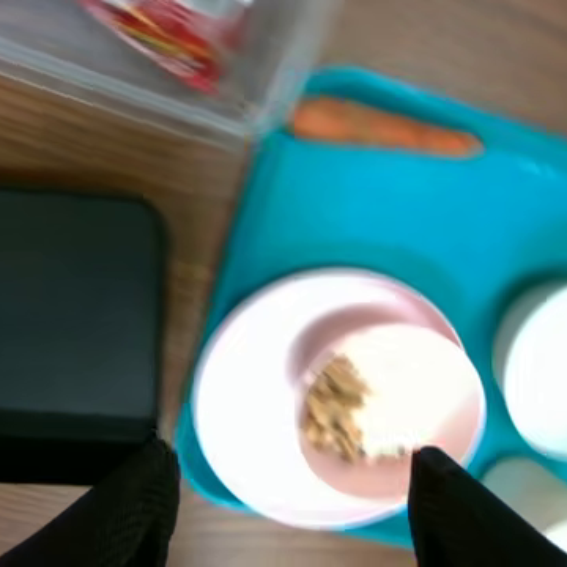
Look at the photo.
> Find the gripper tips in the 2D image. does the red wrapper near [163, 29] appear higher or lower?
Higher.
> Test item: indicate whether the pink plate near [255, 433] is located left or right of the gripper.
Left.
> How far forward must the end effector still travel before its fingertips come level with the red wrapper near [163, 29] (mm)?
Approximately 236 mm.
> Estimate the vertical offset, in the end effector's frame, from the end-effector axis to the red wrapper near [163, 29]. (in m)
0.076 m up.
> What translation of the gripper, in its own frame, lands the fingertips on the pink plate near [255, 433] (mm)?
27 mm left, then 175 mm down, then 202 mm forward.
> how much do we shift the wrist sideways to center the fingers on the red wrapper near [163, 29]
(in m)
0.071 m left.
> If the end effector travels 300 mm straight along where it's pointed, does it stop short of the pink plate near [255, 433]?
No.
